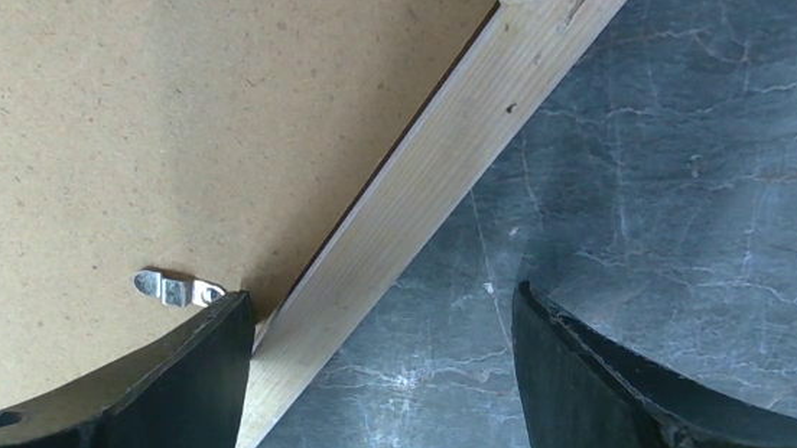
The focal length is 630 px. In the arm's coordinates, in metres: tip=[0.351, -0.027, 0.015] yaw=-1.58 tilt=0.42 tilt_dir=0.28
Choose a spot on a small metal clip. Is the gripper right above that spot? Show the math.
Small metal clip: pixel (181, 291)
Spot straight below the gripper: (386, 284)
Offset right in the picture ≈ -0.049 m
Offset up in the picture ≈ 0.001 m
Picture right, in the arm's axes = (cos(yaw), sin(yaw)) = (cos(-1.58), sin(-1.58)) = (-0.009, -1.000)
Picture up, in the arm's axes = (-sin(yaw), cos(yaw)) = (1.000, -0.009)
Move = offset right · picture right + offset up · picture up = -0.049 · (-0.009, -1.000) + 0.001 · (1.000, -0.009) = (0.001, 0.049) m
Target = tip + move = (0.351, -0.027) + (0.001, 0.049) = (0.352, 0.022) m
Distance to move = √(0.001² + 0.049²) = 0.049 m
Lined up (within 0.02 m)? 0.049 ≥ 0.02, so no
